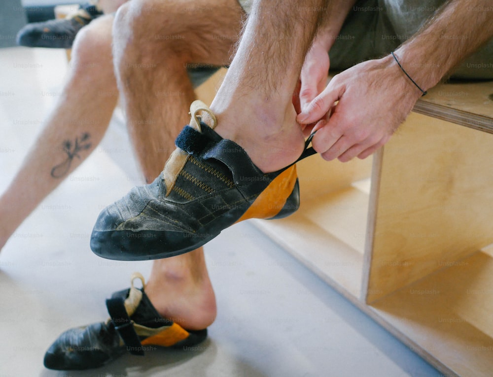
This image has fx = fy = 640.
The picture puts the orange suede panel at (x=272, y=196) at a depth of 31 inches.
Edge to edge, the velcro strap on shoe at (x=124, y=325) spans 1 inch.
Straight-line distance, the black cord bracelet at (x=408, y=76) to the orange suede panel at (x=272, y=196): 8 inches.
